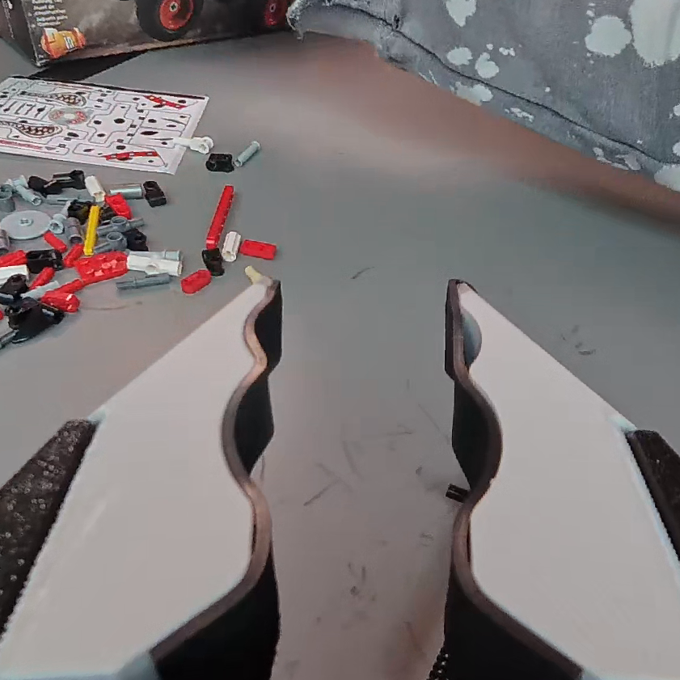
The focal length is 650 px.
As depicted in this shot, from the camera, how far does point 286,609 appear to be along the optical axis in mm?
199

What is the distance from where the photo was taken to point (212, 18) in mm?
516

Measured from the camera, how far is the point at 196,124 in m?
0.43

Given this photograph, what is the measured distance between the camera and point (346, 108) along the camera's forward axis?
1.515 feet

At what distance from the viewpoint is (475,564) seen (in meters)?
0.07

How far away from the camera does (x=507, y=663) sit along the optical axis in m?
0.07
